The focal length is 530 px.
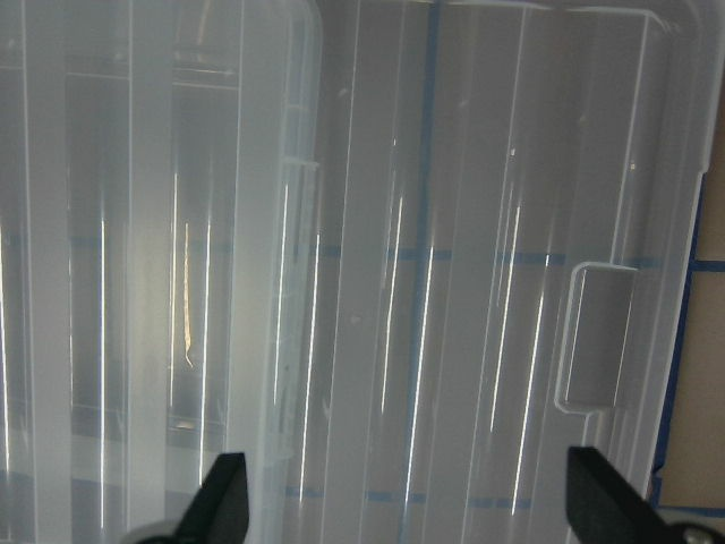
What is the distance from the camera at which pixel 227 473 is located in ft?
0.446

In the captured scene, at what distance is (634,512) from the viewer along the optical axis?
11.3cm

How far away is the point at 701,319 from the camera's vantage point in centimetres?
47.1

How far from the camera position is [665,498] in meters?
0.501

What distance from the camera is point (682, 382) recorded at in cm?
48.1

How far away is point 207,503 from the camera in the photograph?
0.120 metres

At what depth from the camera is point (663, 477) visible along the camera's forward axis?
497 millimetres

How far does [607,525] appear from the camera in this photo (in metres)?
0.121

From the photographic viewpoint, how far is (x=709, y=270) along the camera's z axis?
0.463m
